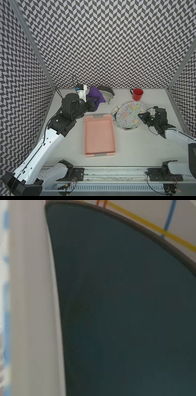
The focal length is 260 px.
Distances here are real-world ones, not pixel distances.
Straight-line distance, the spot at pixel column 136, row 211 to the spot at pixel column 170, row 310: 7 cm.
Going straight from the spot at pixel column 175, row 210 to the spot at pixel column 144, row 300 covers 6 cm.
The camera is separated from the spot at pixel column 136, row 211 by 19 cm.
The estimated depth of the spot at pixel column 170, row 310 from the camera is 18 cm.
The photo places the spot at pixel column 11, row 214 at a depth of 6 cm.
Relative to the camera, the spot at pixel column 171, row 207 sits at a depth of 18 cm.
Seen from the camera, the spot at pixel column 175, row 210 lies at a depth of 18 cm.
